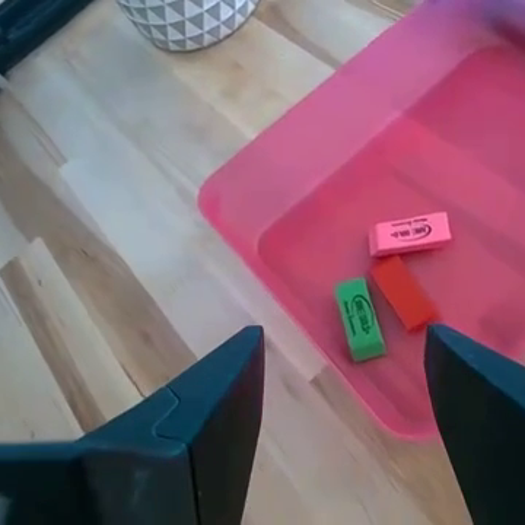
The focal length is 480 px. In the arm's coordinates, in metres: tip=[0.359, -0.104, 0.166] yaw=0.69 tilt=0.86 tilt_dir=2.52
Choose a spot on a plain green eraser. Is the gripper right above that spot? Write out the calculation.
Plain green eraser: at (353, 299)
Spot straight below the gripper: (417, 435)
Offset right in the picture ≈ -0.029 m
Offset up in the picture ≈ 0.077 m
Picture right, in the arm's axes = (cos(yaw), sin(yaw)) = (cos(0.69), sin(0.69)) = (0.771, 0.637)
Picture up, in the arm's axes = (-sin(yaw), cos(yaw)) = (-0.637, 0.771)
Move = offset right × picture right + offset up × picture up = -0.029 × (0.771, 0.637) + 0.077 × (-0.637, 0.771) = (-0.071, 0.041) m
Goal = tip + move = (0.359, -0.104) + (-0.071, 0.041) = (0.288, -0.063) m
Distance to move = √((-0.071)² + 0.041²) = 0.082 m
Lined up (within 0.02 m)? 0.082 ≥ 0.02, so no
